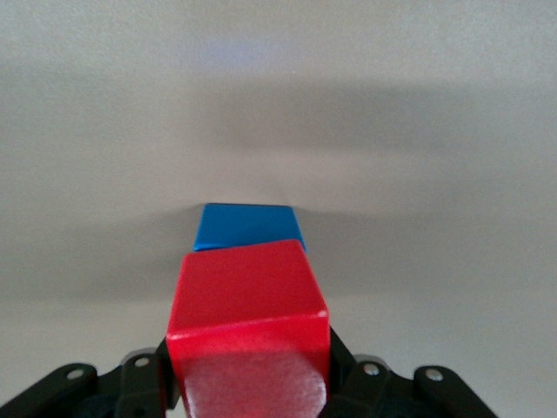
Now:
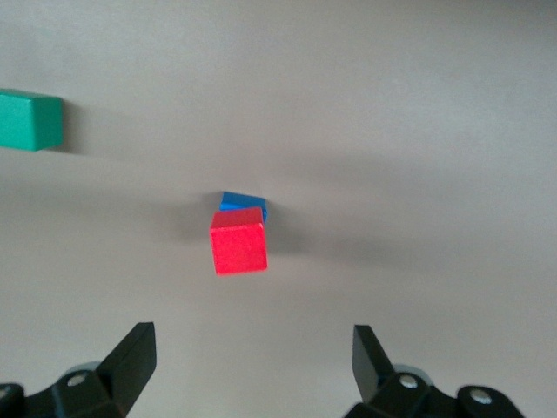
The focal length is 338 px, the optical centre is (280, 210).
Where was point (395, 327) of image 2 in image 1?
[532, 389]
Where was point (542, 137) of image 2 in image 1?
out of view
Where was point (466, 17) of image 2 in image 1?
out of view
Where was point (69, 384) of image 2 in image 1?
on the gripper
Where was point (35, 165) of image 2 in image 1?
out of view
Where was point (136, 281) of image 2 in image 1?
hidden
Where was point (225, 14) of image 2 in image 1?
out of view
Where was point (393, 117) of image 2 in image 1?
out of view
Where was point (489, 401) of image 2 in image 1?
on the gripper
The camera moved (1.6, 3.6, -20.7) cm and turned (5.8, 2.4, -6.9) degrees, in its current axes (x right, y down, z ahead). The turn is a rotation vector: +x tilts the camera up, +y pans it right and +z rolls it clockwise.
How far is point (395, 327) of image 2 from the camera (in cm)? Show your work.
Match in image 1: (532, 389)
Lens distortion: small
Without the rotation = (532, 389) rotated by (-5.8, -2.4, 6.9) degrees = (500, 459)
Shift in y = 459 - 327 = 132 px
Pixels from centre = 459 - 210 = 249 px
Depth = (focal length × move down - pixels from centre × move ahead) / shift = (338 × 3.6 - 249 × (-20.7)) / 132 = (1216.8 - (-5154.3)) / 132 = 6371.1 / 132 = 48.3 cm
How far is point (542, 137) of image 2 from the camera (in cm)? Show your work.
Match in image 1: out of view, so can't triangulate
Depth by eye ≈ 40.8 cm
